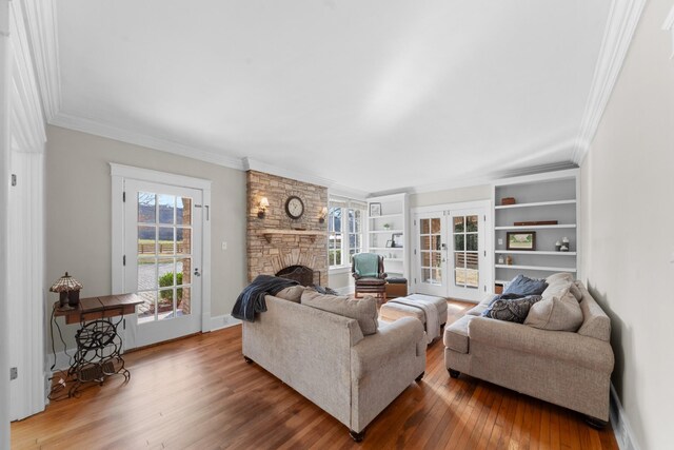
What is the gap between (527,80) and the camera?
2.08 m

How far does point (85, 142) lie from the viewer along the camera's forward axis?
2832mm

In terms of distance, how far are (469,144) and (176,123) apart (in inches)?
134

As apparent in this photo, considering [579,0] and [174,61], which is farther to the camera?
[174,61]

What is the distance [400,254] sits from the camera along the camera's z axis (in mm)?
6391

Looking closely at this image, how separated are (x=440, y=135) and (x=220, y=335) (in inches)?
147

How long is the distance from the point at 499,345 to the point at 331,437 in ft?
4.88

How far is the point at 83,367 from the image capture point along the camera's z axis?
2576 millimetres

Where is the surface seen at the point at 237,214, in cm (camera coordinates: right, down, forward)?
(-150, -16, 410)

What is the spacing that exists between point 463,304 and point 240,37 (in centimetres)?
541

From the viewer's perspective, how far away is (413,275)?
610cm

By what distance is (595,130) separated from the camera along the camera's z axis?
9.09ft

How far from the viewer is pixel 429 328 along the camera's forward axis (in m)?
3.20

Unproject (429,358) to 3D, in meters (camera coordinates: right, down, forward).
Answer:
(0.99, 1.44, 2.93)

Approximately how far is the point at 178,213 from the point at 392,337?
3.05 meters

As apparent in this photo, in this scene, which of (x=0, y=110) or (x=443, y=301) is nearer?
(x=0, y=110)

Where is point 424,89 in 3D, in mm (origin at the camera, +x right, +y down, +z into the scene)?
(700, -1081, 2166)

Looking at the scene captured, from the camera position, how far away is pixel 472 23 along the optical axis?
152 centimetres

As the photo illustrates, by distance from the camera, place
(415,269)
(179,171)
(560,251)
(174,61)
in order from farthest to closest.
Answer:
1. (415,269)
2. (560,251)
3. (179,171)
4. (174,61)

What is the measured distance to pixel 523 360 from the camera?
6.96ft

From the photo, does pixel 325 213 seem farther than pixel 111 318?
Yes

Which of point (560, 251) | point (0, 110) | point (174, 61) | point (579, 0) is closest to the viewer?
point (0, 110)

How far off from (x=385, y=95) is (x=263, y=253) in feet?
9.68
